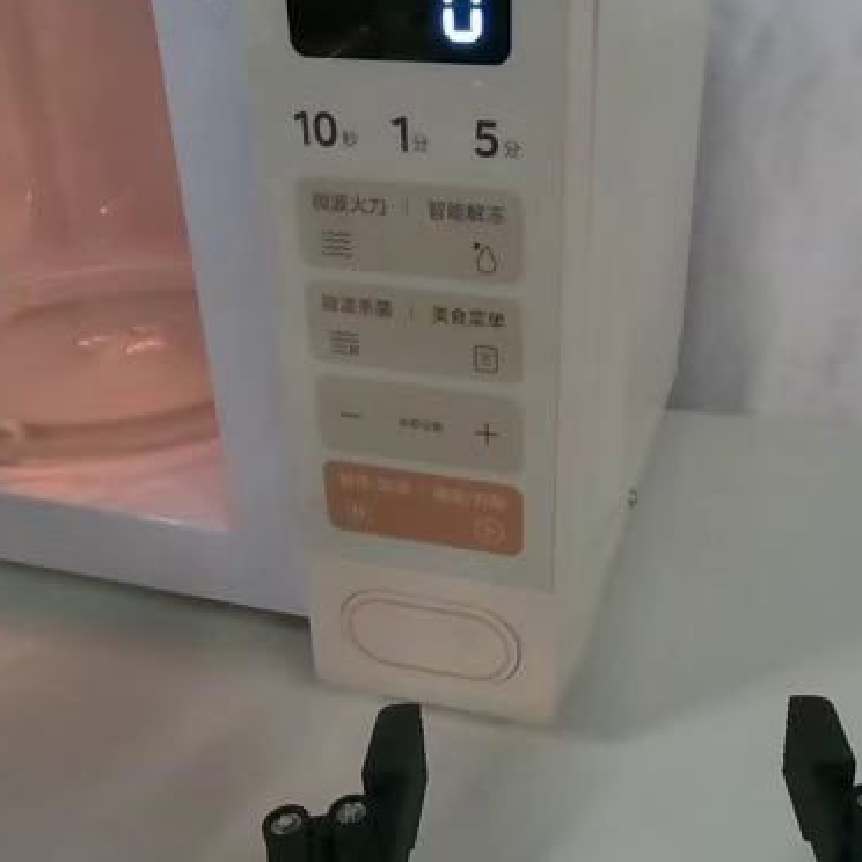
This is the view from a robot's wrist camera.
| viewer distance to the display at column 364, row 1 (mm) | 200 |
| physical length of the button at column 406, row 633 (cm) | 5.5 |
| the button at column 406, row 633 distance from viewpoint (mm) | 278 |
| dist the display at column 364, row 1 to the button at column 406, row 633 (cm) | 17.5 |
